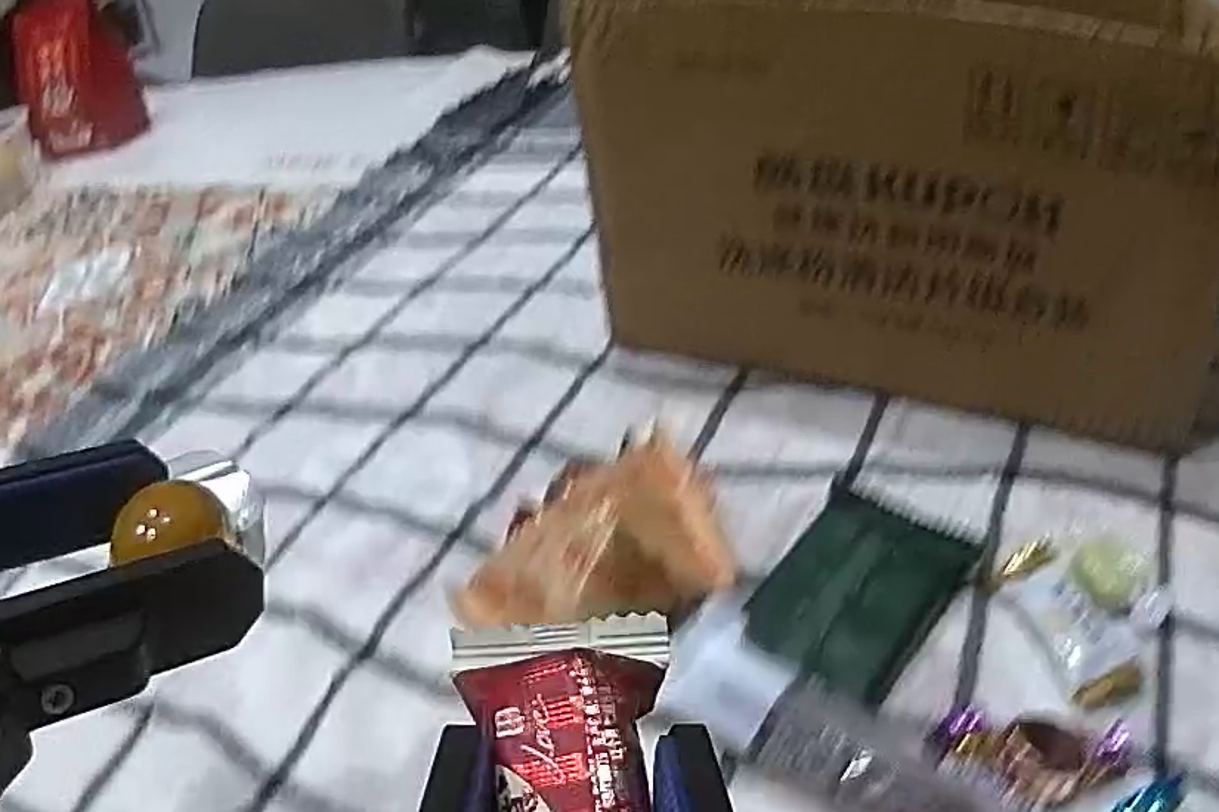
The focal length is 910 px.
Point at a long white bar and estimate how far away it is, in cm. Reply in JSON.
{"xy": [841, 746], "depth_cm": 20.6}
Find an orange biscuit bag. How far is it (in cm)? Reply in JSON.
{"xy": [619, 532], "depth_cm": 24.2}
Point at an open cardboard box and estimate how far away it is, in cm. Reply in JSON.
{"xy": [915, 229], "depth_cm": 27.0}
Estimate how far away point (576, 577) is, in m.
0.245
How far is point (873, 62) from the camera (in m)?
0.237
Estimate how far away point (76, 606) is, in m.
0.112
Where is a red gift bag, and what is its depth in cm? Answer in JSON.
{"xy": [73, 74], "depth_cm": 77.3}
